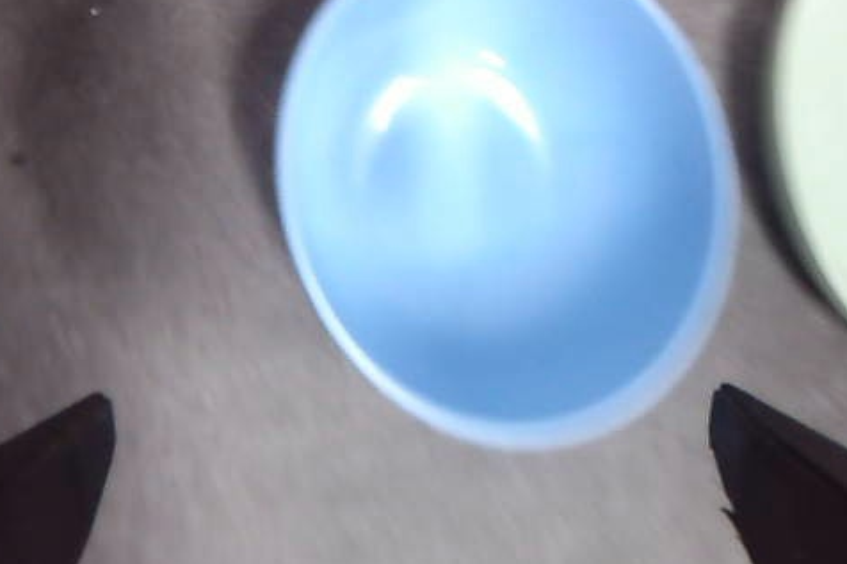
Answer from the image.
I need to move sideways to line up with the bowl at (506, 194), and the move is 0.029 m right.
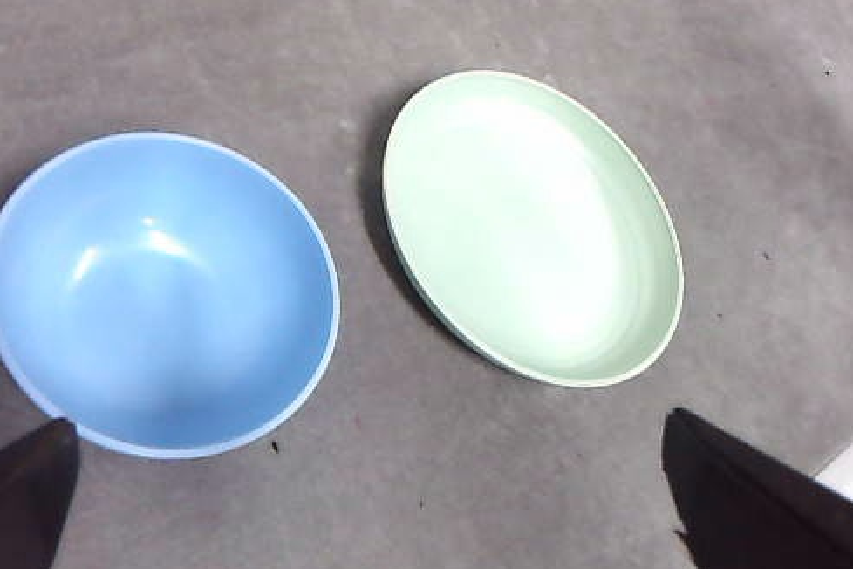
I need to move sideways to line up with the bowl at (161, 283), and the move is 0.097 m left.
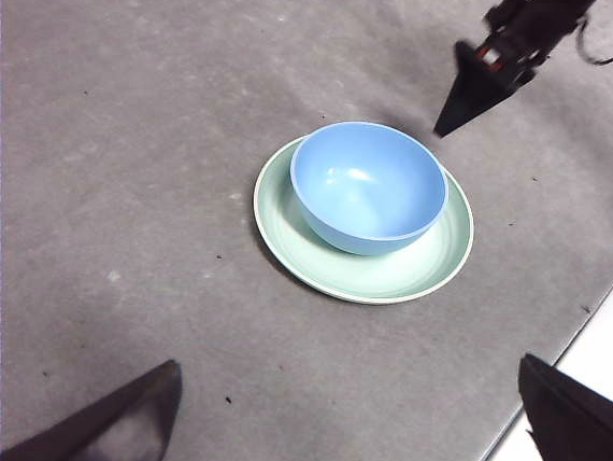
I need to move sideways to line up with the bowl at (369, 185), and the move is 0.016 m right.
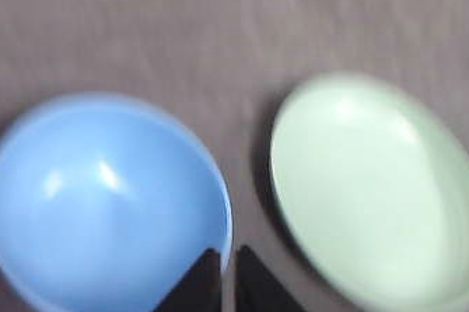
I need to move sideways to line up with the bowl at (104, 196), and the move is 0.078 m left.
